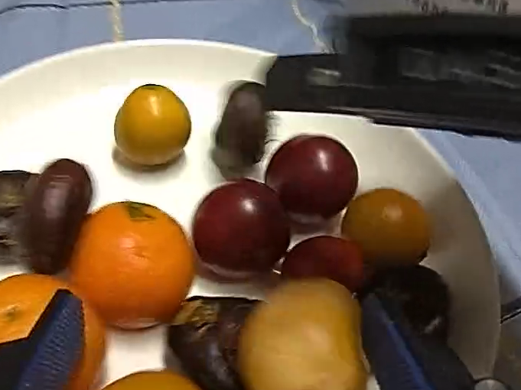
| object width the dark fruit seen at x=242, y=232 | 3.5 cm |
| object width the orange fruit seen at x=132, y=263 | 4.1 cm |
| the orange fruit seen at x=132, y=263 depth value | 14.8 cm |
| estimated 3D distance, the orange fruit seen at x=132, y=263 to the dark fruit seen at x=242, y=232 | 4.1 cm |
